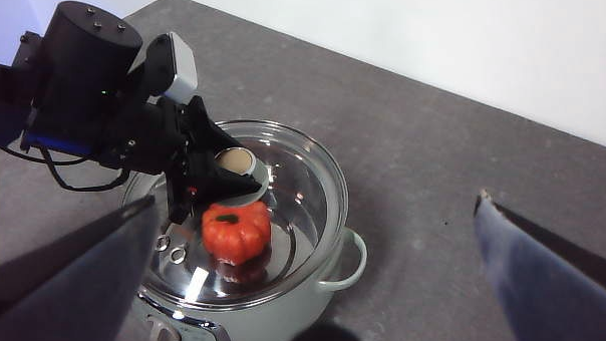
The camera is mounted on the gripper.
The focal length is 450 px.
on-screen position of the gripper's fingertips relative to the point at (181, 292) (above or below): above
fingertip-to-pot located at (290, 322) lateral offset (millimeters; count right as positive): -27
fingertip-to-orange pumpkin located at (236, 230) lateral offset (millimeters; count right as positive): -89
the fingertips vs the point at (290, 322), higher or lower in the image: higher
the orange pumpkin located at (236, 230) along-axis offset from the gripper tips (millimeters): 306
